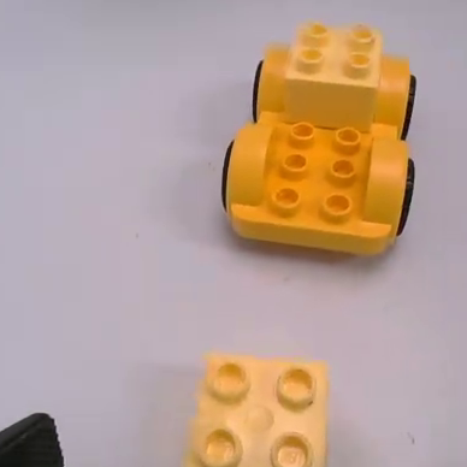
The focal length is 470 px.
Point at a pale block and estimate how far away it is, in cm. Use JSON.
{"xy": [258, 456], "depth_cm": 10.1}
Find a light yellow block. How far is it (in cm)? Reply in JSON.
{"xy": [335, 77], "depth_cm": 15.7}
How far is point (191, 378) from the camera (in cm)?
13.7
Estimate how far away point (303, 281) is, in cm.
15.7
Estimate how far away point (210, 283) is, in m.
0.156
